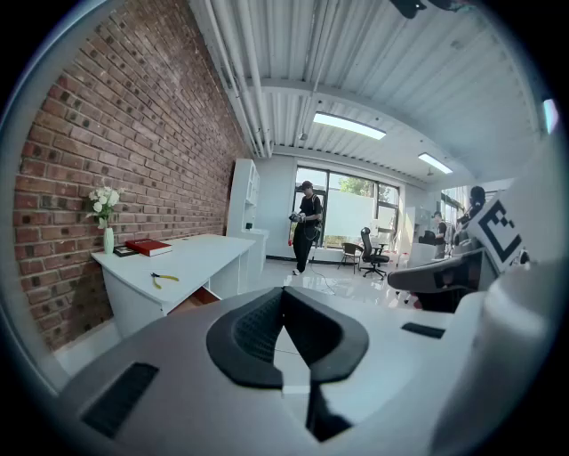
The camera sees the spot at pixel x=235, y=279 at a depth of 3.6 feet.
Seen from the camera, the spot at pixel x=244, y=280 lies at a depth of 4.6 feet.
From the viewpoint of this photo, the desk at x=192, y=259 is 2.0 feet away.
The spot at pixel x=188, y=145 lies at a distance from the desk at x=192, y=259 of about 3.1 feet.
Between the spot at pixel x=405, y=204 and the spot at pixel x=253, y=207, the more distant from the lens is the spot at pixel x=405, y=204.
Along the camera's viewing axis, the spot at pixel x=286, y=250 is 10.5 feet out.
